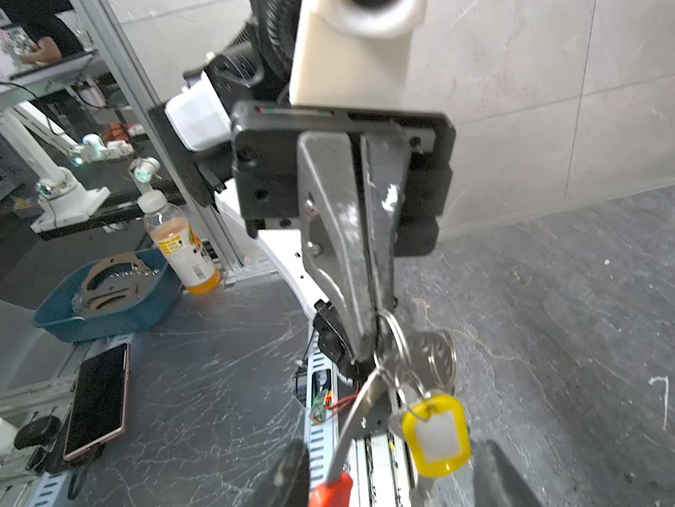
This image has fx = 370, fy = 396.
Figure out the distance from the fingertips to the yellow-tagged key. Round it. Answer in a sentence.
It measures 3cm.
